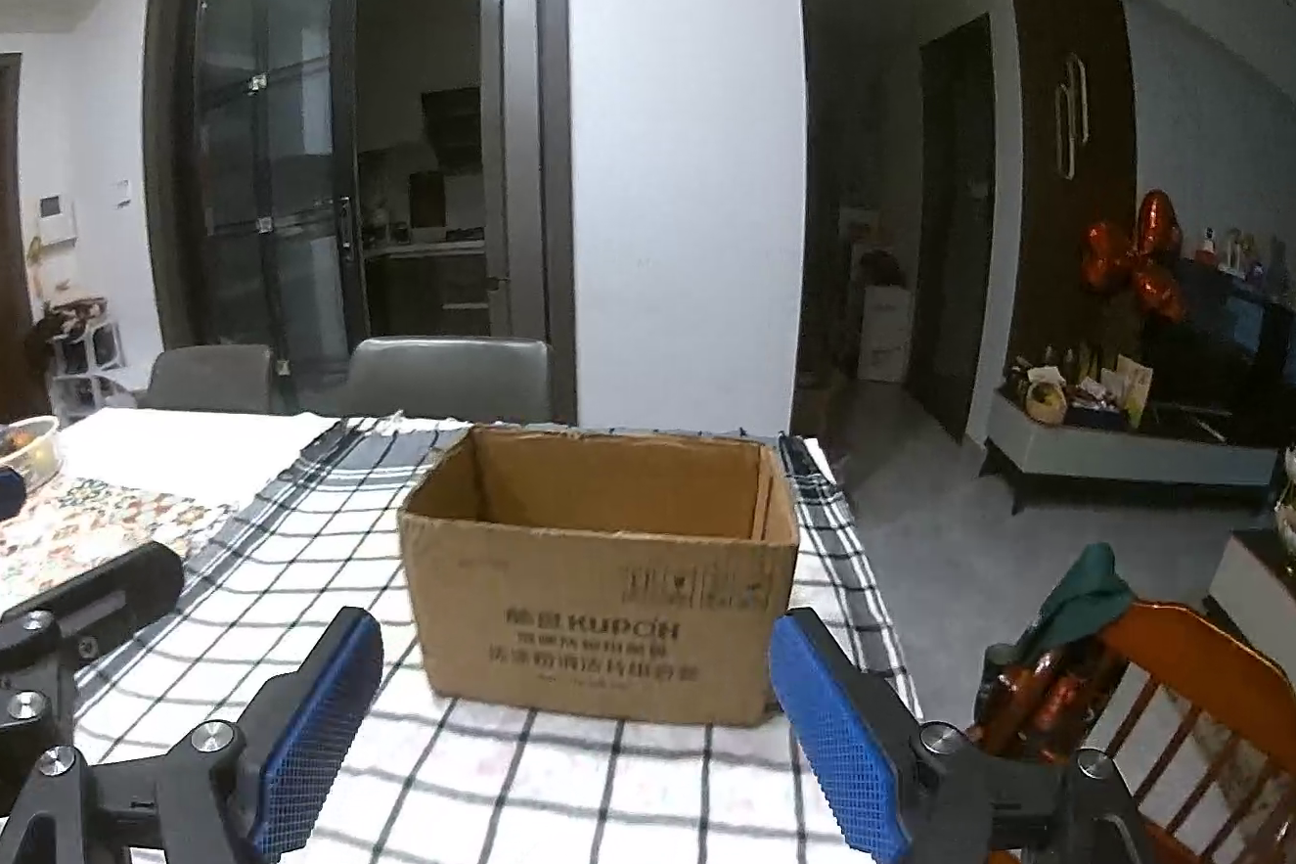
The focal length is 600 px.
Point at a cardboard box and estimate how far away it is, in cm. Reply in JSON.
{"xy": [580, 574], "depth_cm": 33.1}
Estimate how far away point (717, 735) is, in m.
0.36
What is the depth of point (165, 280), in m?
1.80
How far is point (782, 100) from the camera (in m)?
1.26
